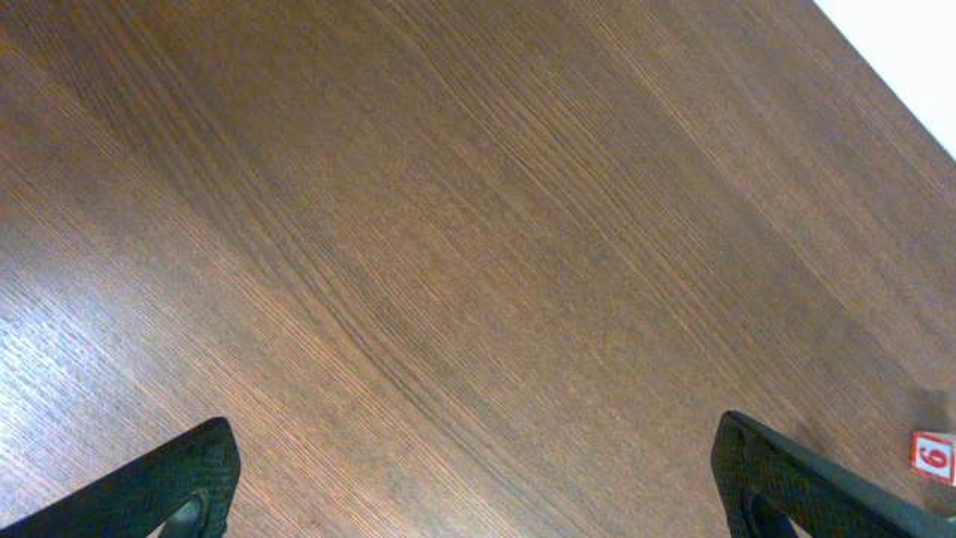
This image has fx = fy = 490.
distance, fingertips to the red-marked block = 42.5 cm.
